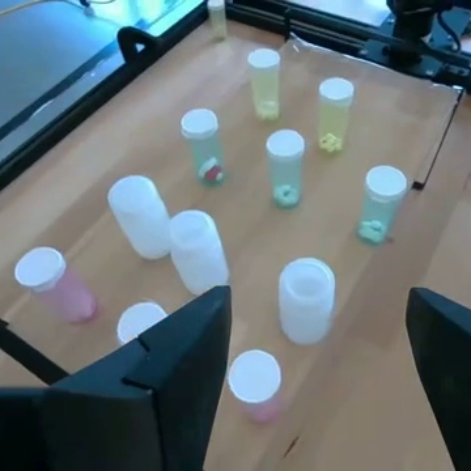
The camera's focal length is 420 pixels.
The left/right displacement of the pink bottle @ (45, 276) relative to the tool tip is 14.6 cm to the left.
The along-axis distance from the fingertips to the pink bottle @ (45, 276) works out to 12.4 cm.
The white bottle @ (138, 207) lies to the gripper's left.
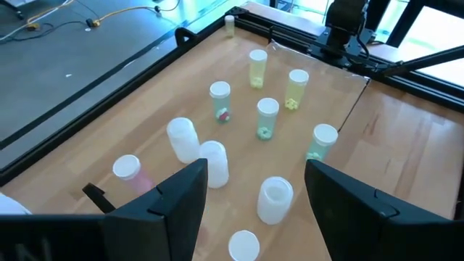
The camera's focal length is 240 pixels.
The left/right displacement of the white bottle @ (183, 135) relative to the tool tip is 6.9 cm to the left.
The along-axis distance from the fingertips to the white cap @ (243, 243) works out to 5.8 cm.
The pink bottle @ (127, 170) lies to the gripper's left.
